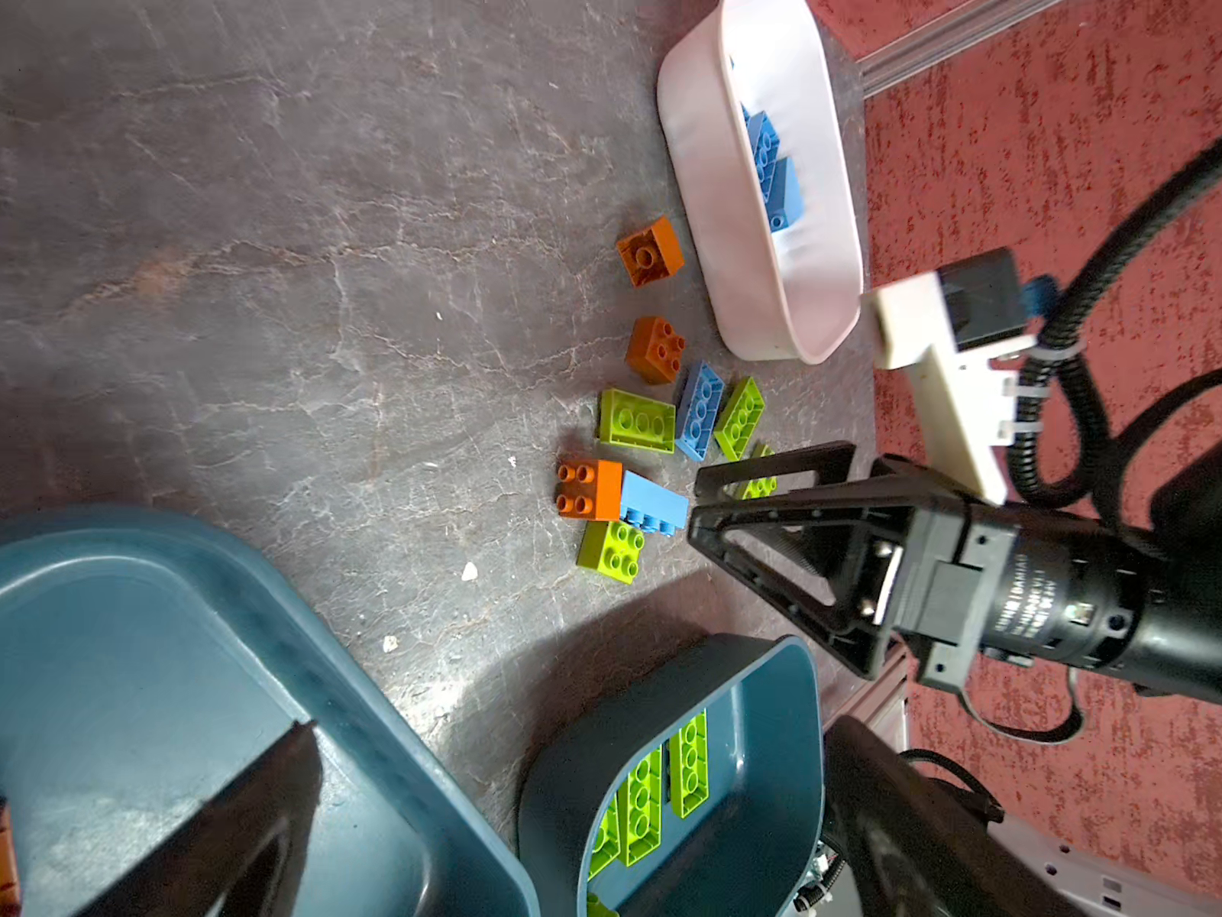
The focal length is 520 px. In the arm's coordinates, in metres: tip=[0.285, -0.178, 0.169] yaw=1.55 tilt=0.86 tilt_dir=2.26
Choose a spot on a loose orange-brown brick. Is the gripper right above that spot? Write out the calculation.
Loose orange-brown brick: pixel (588, 490)
Going straight down, the gripper lands at: (310, 605)
Error right in the picture ≈ 0.136 m
Error up in the picture ≈ 0.044 m
Picture right, in the arm's axes = (cos(yaw), sin(yaw)) = (cos(1.55), sin(1.55)) = (0.021, 1.000)
Picture up, in the arm's axes = (-sin(yaw), cos(yaw)) = (-1.000, 0.021)
Move = error right × picture right + error up × picture up = 0.136 × (0.021, 1.000) + 0.044 × (-1.000, 0.021) = (-0.041, 0.137) m
New position = tip + move = (0.285, -0.178) + (-0.041, 0.137) = (0.244, -0.041) m
Distance to move = √((-0.041)² + 0.137²) = 0.143 m
Lined up (within 0.02 m)? 0.143 ≥ 0.02, so no
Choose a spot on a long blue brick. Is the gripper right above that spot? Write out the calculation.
Long blue brick: pixel (653, 509)
Going straight down, the gripper lands at: (310, 605)
Error right in the picture ≈ 0.184 m
Error up in the picture ≈ 0.032 m
Picture right, in the arm's axes = (cos(yaw), sin(yaw)) = (cos(1.55), sin(1.55)) = (0.021, 1.000)
Picture up, in the arm's axes = (-sin(yaw), cos(yaw)) = (-1.000, 0.021)
Move = error right × picture right + error up × picture up = 0.184 × (0.021, 1.000) + 0.032 × (-1.000, 0.021) = (-0.028, 0.185) m
New position = tip + move = (0.285, -0.178) + (-0.028, 0.185) = (0.257, 0.007) m
Distance to move = √((-0.028)² + 0.185²) = 0.187 m
Lined up (within 0.02 m)? 0.187 ≥ 0.02, so no
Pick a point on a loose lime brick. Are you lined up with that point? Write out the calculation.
Loose lime brick: pixel (612, 551)
Going straight down, the gripper lands at: (310, 605)
Error right in the picture ≈ 0.161 m
Error up in the picture ≈ 0.009 m
Picture right, in the arm's axes = (cos(yaw), sin(yaw)) = (cos(1.55), sin(1.55)) = (0.021, 1.000)
Picture up, in the arm's axes = (-sin(yaw), cos(yaw)) = (-1.000, 0.021)
Move = error right × picture right + error up × picture up = 0.161 × (0.021, 1.000) + 0.009 × (-1.000, 0.021) = (-0.006, 0.161) m
New position = tip + move = (0.285, -0.178) + (-0.006, 0.161) = (0.279, -0.017) m
Distance to move = √((-0.006)² + 0.161²) = 0.161 m
Lined up (within 0.02 m)? 0.161 ≥ 0.02, so no
